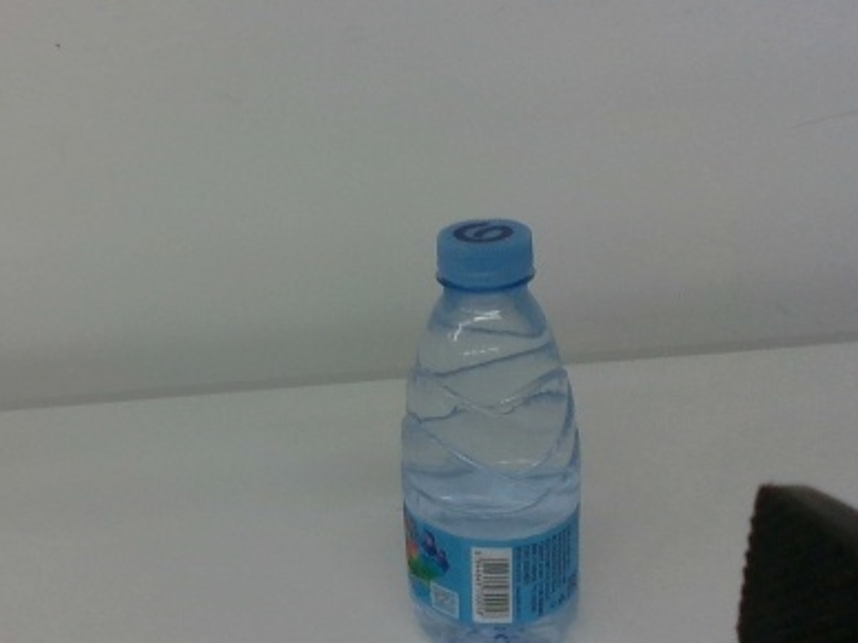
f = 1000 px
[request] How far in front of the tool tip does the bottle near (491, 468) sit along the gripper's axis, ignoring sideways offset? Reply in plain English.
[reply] The bottle near (491, 468) lies ahead of the gripper tips, along the gripper axis, by 197 mm.
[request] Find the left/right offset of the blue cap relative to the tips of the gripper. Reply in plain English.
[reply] The lateral shift required before the jaws line up with the blue cap is 46 mm right.
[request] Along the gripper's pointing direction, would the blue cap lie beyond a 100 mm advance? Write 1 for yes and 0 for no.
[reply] 1
